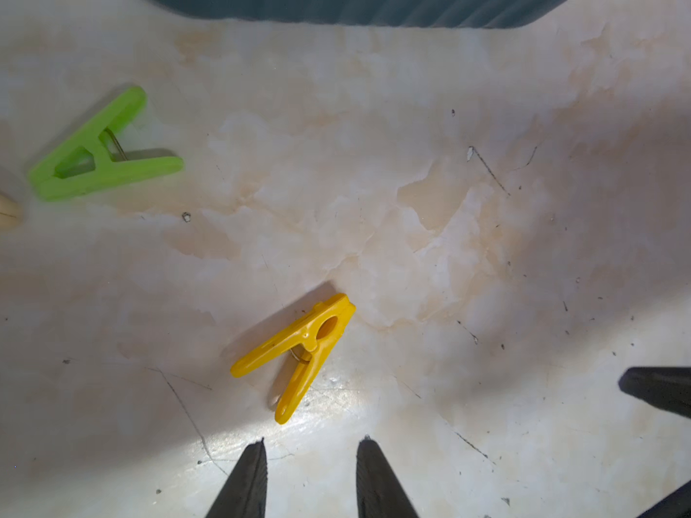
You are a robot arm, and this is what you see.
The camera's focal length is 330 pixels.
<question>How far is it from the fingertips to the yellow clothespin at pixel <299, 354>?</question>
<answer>4.7 cm in a straight line.</answer>
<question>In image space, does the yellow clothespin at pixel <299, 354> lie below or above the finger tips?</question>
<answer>In the picture, the yellow clothespin at pixel <299, 354> is above the finger tips.</answer>
